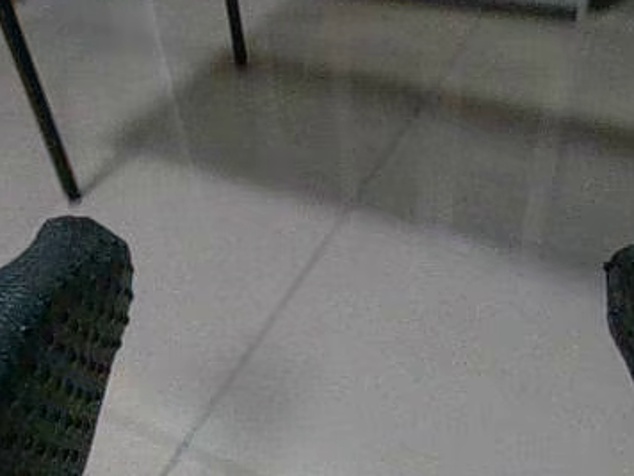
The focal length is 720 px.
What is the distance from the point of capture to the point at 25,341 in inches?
2.73

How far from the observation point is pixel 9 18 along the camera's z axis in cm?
108.3

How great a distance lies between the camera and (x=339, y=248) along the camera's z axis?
113.6 cm

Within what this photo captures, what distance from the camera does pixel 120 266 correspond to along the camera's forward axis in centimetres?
9.6

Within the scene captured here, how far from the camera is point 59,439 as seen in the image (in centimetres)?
7.6

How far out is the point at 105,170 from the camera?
4.423ft

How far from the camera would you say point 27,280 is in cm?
7.8

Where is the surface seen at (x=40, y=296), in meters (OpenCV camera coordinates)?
(-0.028, 0.006, 0.074)

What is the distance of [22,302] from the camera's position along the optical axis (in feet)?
0.242

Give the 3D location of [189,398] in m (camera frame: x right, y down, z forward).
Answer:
(-0.168, 0.211, 0.970)

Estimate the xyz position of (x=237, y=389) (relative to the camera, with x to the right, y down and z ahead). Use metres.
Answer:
(-0.104, 0.200, 0.971)

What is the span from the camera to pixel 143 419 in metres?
0.954
